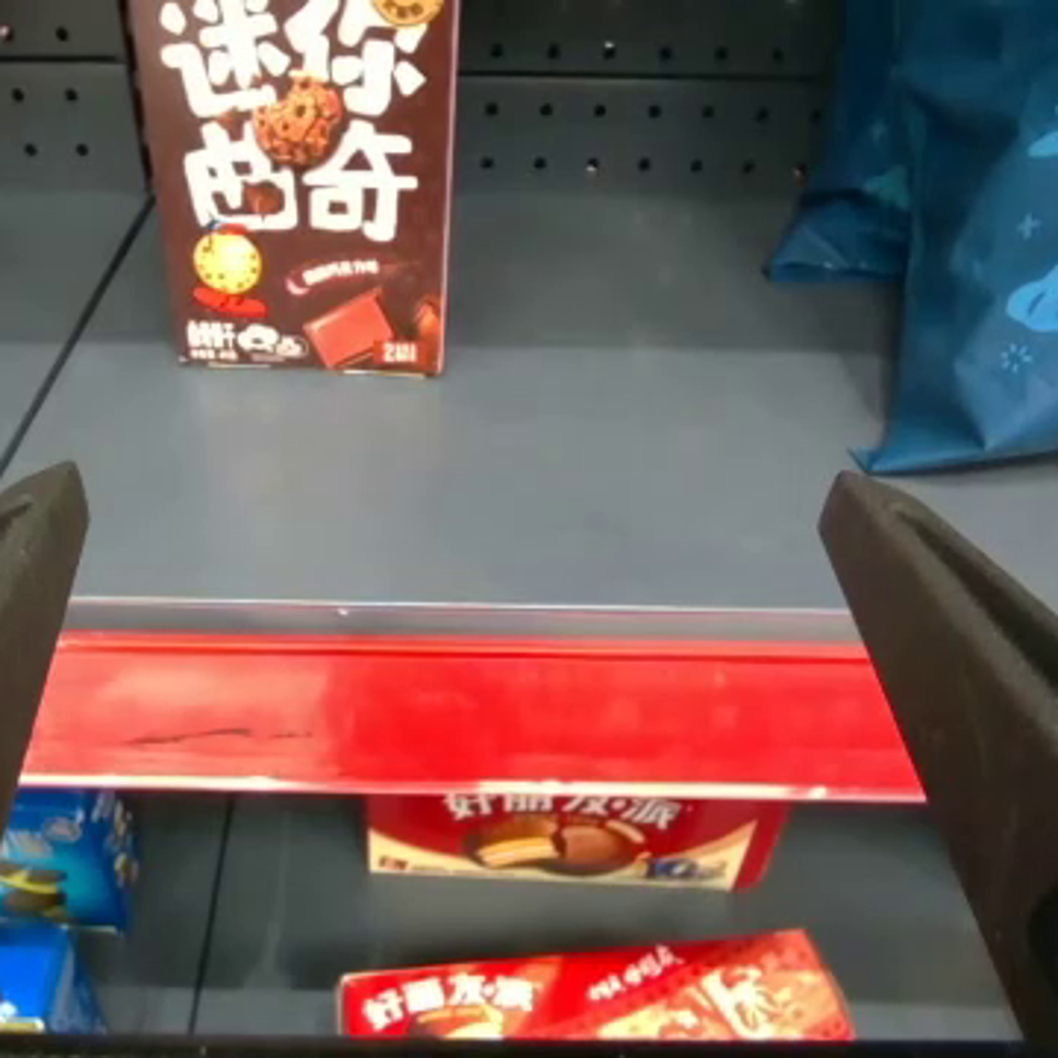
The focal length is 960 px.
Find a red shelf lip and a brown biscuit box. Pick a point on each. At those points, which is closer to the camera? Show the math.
Red shelf lip: pixel (183, 709), depth: about 23.6 cm
Brown biscuit box: pixel (295, 86), depth: about 28.0 cm
Depths: 23.6 < 28.0
Closer to the camera: red shelf lip
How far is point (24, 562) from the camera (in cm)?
10.5
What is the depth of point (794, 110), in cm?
45.0
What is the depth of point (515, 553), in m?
0.257
